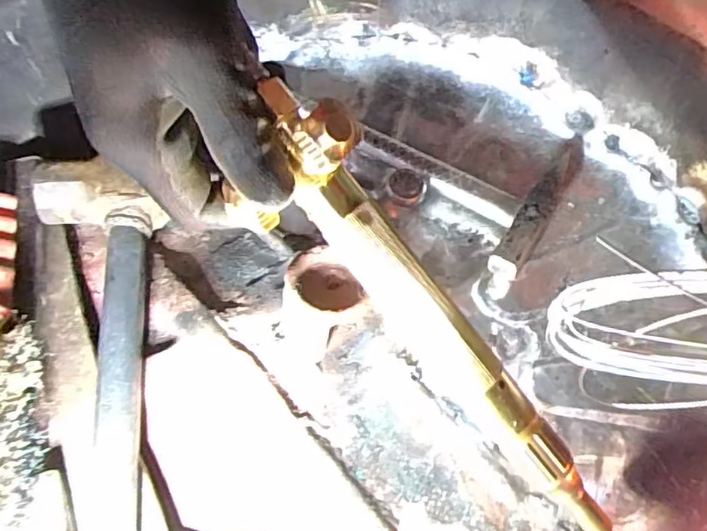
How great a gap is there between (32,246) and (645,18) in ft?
1.505

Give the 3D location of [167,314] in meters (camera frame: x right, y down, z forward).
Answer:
(-0.130, 0.034, 0.415)

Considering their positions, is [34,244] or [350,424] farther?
[34,244]

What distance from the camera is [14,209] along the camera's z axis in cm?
43.6

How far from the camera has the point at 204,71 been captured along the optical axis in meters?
0.224

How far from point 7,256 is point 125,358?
123 millimetres

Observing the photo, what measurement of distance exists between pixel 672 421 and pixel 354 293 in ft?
0.712

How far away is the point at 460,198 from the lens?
46.0cm

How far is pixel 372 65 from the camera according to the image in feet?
1.752

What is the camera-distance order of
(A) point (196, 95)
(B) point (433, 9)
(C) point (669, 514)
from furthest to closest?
(B) point (433, 9), (C) point (669, 514), (A) point (196, 95)

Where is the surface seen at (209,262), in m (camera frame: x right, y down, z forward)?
(-0.108, -0.002, 0.444)

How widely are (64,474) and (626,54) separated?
46.4cm

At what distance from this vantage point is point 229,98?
230 mm

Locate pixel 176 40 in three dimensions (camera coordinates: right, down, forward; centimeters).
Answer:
(-6.4, -8.1, 21.7)

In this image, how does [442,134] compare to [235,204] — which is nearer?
[235,204]

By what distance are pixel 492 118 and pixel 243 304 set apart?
26.5 cm

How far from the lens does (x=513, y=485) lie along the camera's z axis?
36.2 centimetres

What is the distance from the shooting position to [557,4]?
43.6 centimetres

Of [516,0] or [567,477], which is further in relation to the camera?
[516,0]

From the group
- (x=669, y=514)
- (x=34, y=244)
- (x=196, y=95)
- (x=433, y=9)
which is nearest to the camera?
(x=196, y=95)

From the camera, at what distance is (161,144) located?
239mm

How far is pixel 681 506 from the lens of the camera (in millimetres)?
345

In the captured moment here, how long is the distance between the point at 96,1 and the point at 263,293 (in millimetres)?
232
